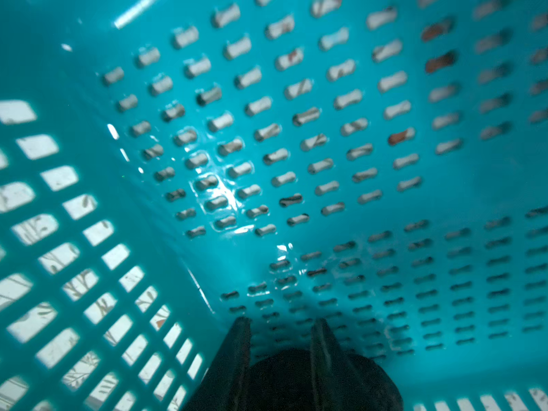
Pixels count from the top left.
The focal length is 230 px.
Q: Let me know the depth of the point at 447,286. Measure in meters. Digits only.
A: 0.110
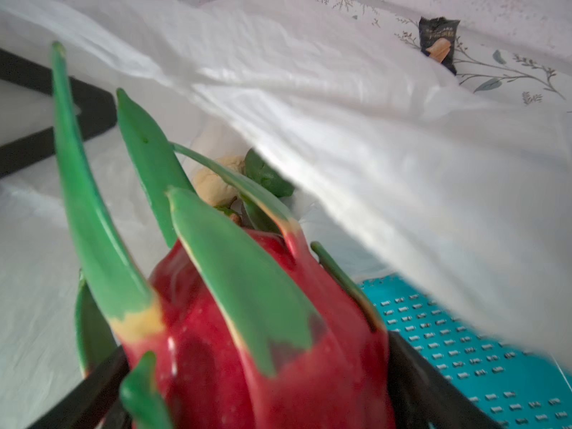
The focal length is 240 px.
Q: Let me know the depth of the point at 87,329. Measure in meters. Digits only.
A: 0.093
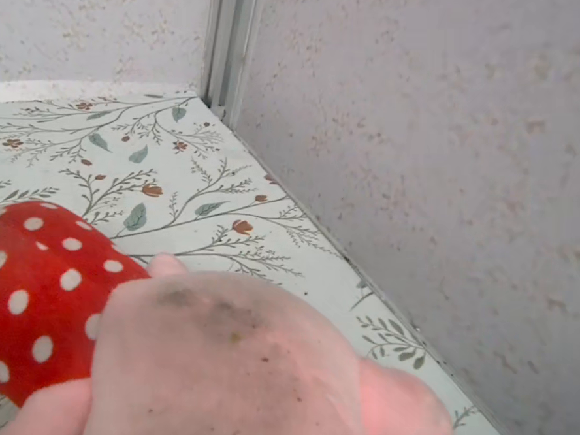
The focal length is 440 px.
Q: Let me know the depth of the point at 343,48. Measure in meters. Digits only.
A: 0.405
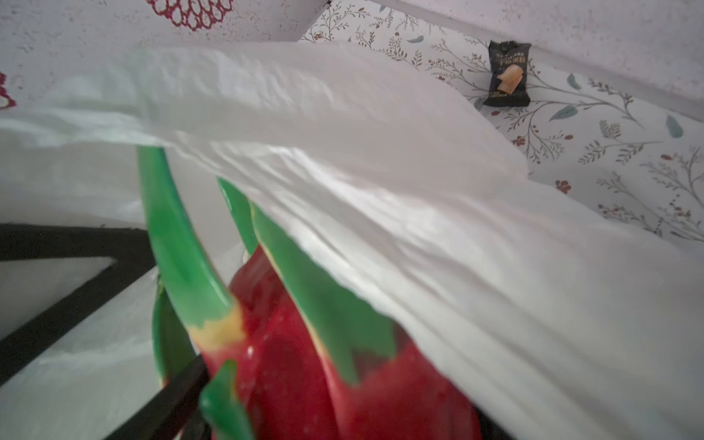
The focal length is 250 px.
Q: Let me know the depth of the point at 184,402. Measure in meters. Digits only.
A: 0.070
